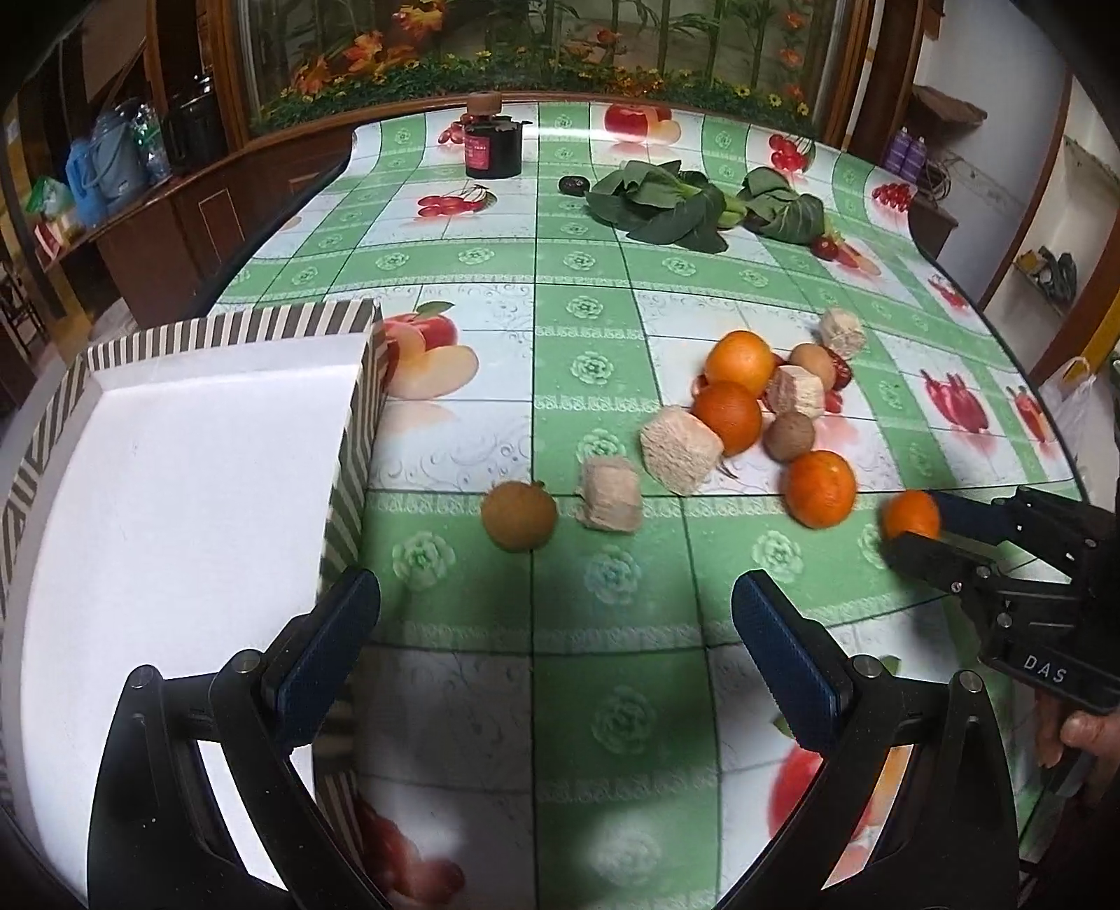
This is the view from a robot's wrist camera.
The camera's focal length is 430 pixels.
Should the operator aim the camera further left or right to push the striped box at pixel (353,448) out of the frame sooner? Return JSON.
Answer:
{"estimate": "right"}
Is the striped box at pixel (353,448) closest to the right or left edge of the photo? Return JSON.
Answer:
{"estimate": "left"}
